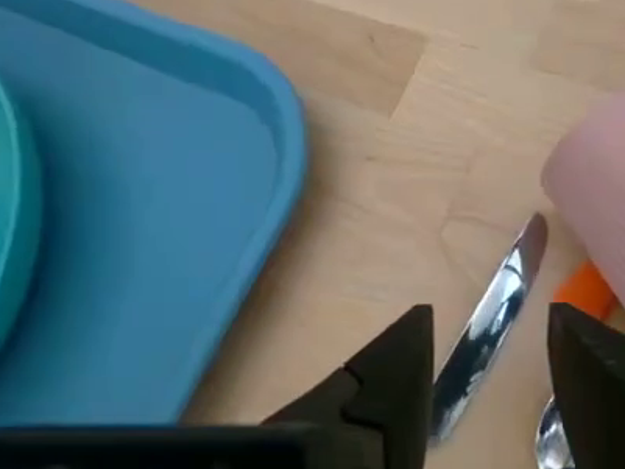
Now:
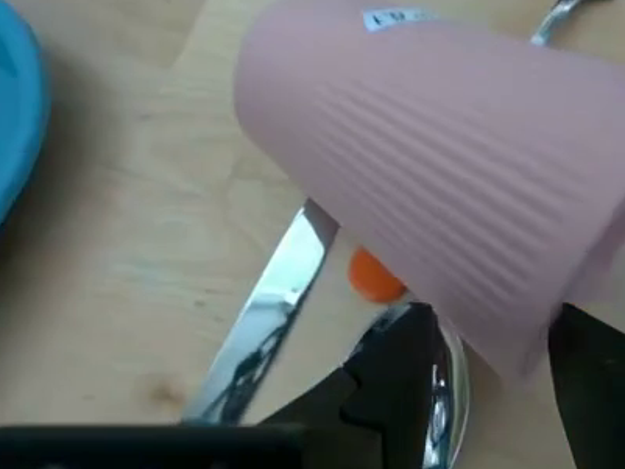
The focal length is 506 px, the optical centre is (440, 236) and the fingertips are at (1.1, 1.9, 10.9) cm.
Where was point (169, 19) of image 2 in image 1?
[386, 74]
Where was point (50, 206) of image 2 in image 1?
[295, 230]
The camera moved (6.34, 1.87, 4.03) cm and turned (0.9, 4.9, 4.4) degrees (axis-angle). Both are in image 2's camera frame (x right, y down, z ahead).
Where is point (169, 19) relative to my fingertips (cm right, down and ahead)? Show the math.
In image 1: (386, 74)
Lens distortion: small
With the camera's turn undone = (386, 74) rotated by (-0.9, -4.9, -4.4) degrees = (330, 87)
Shift in x = 330 - 169 = 161 px
Pixels from centre = 330 - 440 = -110 px
Depth = (focal length * move right - pixels from centre * move ahead) / shift = (506 * 6.34 - (-110) * 4.03) / 161 = (3208.04 - (-443.3)) / 161 = 3651.34 / 161 = 22.7 cm
Right of the camera ≈ -12.3 cm
Down from the camera ≈ -9.9 cm
Offset = (right, down, depth) - fingertips = (-12.3, -9.9, 22.7) - (1.1, 1.9, 10.9) = (-13.4, -11.8, 11.8) cm
Between the fingers? no
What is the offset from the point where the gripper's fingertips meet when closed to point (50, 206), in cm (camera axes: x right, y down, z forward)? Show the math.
In image 1: (295, 230)
Lens distortion: small
With the camera's turn undone = (295, 230) rotated by (-0.9, -4.9, -4.4) degrees = (247, 251)
Shift in x = 247 - 50 = 197 px
Pixels from centre = 247 - 440 = -193 px
Depth = (focal length * move right - pixels from centre * move ahead) / shift = (506 * 6.34 - (-193) * 4.03) / 197 = (3208.04 - (-777.79)) / 197 = 3985.83 / 197 = 20.2 cm
Right of the camera ≈ -15.8 cm
Down from the camera ≈ -1.2 cm
Offset = (right, down, depth) - fingertips = (-15.8, -1.2, 20.2) - (1.1, 1.9, 10.9) = (-16.9, -3.1, 9.3) cm
Between the fingers? no
